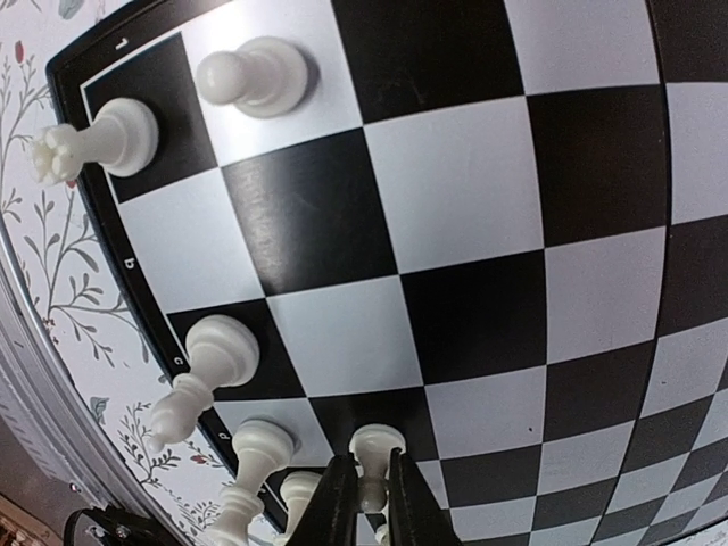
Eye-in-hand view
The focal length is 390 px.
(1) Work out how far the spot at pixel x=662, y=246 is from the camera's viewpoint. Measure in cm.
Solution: Roughly 7.2 centimetres from the viewpoint.
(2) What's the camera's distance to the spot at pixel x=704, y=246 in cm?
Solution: 7.0 centimetres.
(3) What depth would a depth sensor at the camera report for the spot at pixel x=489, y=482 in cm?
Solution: Depth: 11.0 centimetres.
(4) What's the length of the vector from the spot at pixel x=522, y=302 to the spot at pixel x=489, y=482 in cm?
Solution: That's roughly 6.9 centimetres.
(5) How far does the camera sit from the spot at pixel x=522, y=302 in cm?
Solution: Roughly 8.2 centimetres from the viewpoint.
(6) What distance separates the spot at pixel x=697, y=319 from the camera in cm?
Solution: That's 7.8 centimetres.
